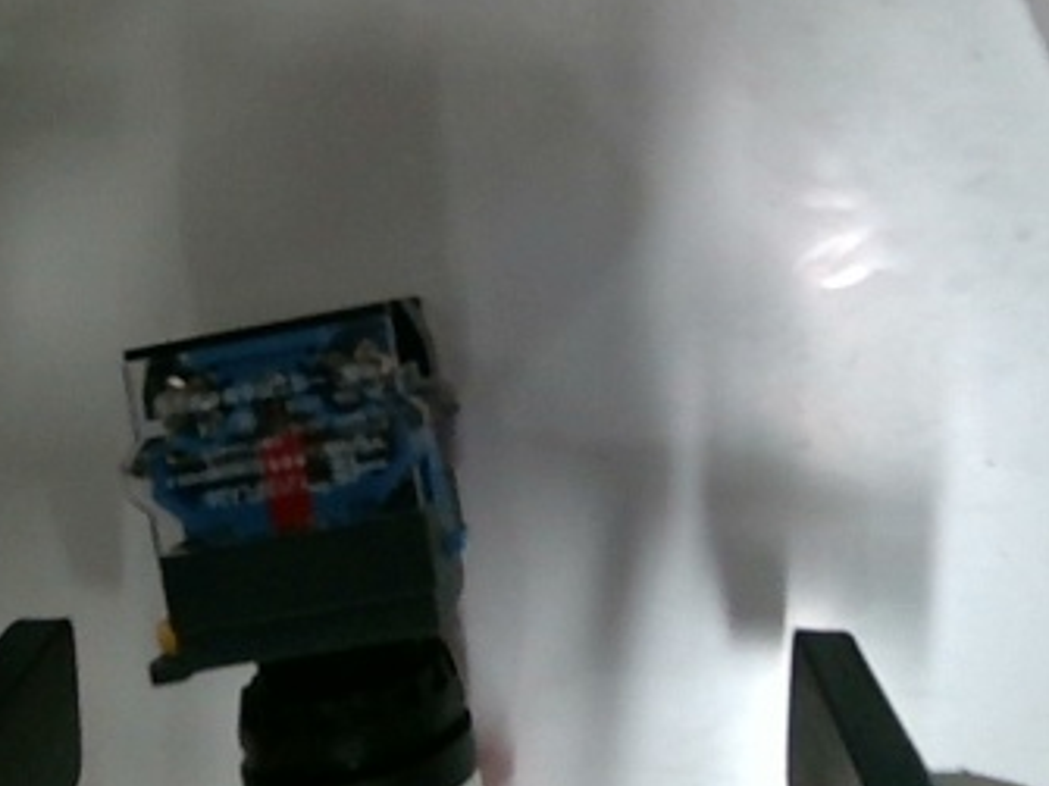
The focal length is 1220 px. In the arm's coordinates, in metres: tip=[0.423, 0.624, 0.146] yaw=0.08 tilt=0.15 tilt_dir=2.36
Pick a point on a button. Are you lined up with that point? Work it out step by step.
Button: pixel (305, 640)
Spot straight below the gripper: (444, 658)
Offset right in the image: about -0.013 m
Offset up in the image: about 0.011 m
Image right, in the arm's axes = (cos(yaw), sin(yaw)) = (cos(0.08), sin(0.08)) = (0.997, 0.080)
Image up, in the arm's axes = (-sin(yaw), cos(yaw)) = (-0.080, 0.997)
Move = offset right * image right + offset up * image up = -0.013 * (0.997, 0.080) + 0.011 * (-0.080, 0.997) = (-0.014, 0.010) m
Target = tip + move = (0.423, 0.624) + (-0.014, 0.010) = (0.409, 0.634) m
Length of the move = sqrt((-0.014)^2 + 0.010^2) = 0.017 m
Lined up (within 0.02 m)? 0.017 < 0.02, so yes
